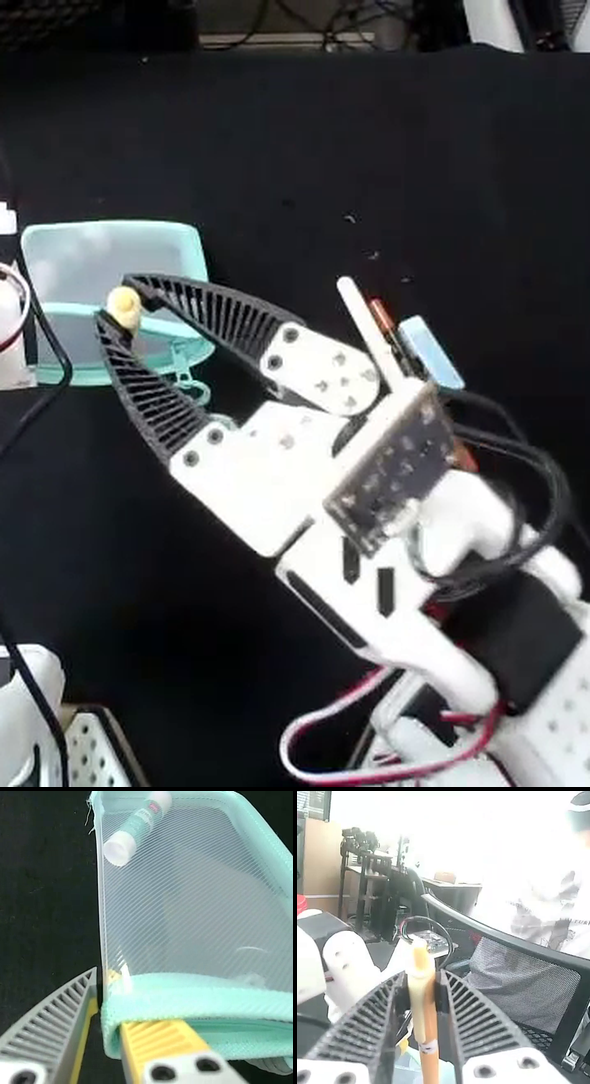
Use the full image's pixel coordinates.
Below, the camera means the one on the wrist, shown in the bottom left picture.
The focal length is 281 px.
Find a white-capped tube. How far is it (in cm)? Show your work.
Pixel: (135, 825)
Edge pixels: (129, 817), (148, 835)
Apparent span = sqrt((148 - 129)**2 + (835 - 817)**2) = 26 px
True span ~ 1.8 cm
Depth = focal length * true span / apparent span = 281 * 1.8 / 26 = 19.5 cm
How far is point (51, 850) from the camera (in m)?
0.238
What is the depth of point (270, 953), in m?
0.165
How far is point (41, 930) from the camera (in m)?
0.238
